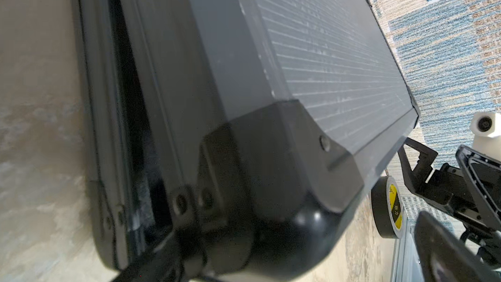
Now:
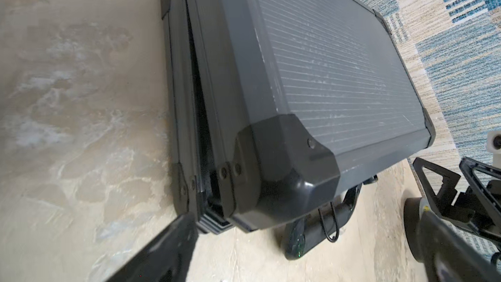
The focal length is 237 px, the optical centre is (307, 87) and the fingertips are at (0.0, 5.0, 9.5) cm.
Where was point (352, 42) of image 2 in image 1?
[342, 7]
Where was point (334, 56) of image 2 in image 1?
[329, 21]
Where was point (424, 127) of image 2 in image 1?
[412, 107]
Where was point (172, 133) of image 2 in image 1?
[88, 135]
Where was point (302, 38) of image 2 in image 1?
out of view
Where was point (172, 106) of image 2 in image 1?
[86, 94]
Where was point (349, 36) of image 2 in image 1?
[338, 0]
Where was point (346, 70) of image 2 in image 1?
[343, 40]
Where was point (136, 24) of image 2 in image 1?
out of view
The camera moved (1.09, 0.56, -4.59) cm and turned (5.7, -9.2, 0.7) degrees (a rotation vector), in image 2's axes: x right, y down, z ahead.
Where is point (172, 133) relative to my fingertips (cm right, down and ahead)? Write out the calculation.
Same point in image 1: (88, 135)
Lens distortion: small
Without the rotation = (88, 135) rotated by (-5.7, 9.2, -0.7) degrees = (146, 155)
Shift in x = 146 − 172 = -26 px
Pixels from centre = 146 − 307 = -161 px
Depth = (focal length × move right − pixels from centre × move ahead) / shift = (237 × 1.09 − (-161) × (-4.59)) / (-26) = (258.33 − 738.99) / (-26) = -480.66 / (-26) = 18.5 cm
Right of the camera ≈ -10.5 cm
Down from the camera ≈ 3.4 cm
From the fingertips = (right, down, depth) − fingertips = (-10.5, 3.4, 18.5) − (0.0, 5.0, 9.5) = (-10.5, -1.6, 9.0) cm
Between the fingers? no
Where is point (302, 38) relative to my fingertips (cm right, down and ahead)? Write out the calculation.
Same point in image 1: out of view, so can't triangulate
Depth ≈ 17.8 cm
Right of the camera ≈ -0.4 cm
Down from the camera ≈ -3.5 cm
From the fingertips = (right, down, depth) − fingertips = (-0.4, -3.5, 17.8) − (0.0, 5.0, 9.5) = (-0.4, -8.5, 8.3) cm
Between the fingers? no
